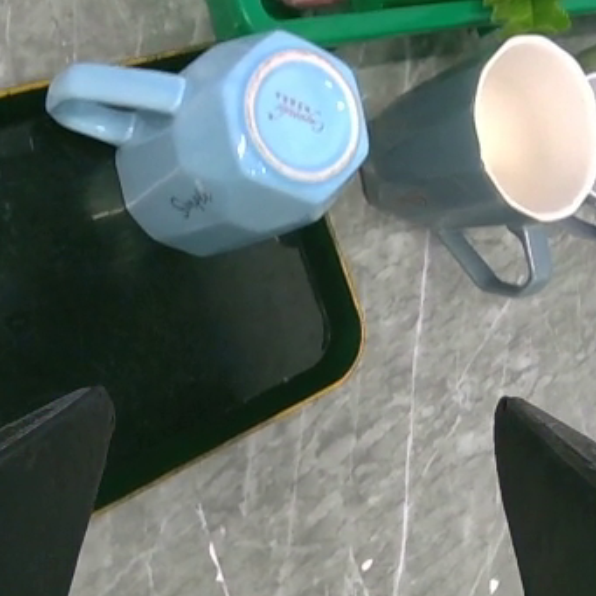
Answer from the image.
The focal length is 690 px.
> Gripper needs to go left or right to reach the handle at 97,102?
From what I can see, left.
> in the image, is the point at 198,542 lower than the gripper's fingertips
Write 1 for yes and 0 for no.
1.
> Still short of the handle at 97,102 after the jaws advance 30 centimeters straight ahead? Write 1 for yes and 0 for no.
0
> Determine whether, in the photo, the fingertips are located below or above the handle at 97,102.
In the photo, the fingertips are below the handle at 97,102.
